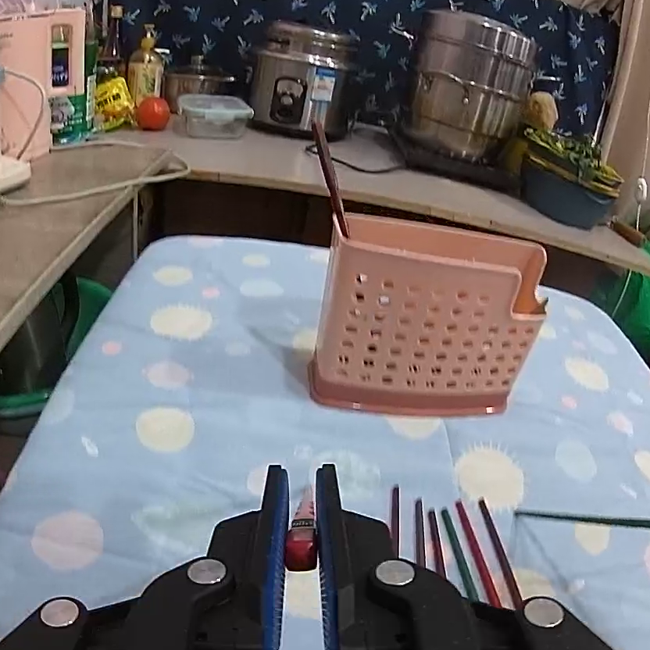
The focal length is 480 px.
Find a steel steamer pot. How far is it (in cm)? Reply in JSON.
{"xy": [473, 81], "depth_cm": 81.8}
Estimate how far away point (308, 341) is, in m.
0.467
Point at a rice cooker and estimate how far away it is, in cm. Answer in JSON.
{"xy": [301, 81], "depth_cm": 90.3}
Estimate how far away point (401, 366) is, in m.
0.375
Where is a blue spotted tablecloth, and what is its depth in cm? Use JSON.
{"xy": [183, 425], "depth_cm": 35.7}
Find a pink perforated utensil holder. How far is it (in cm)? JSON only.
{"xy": [422, 335], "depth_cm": 35.6}
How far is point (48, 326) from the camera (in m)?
0.640
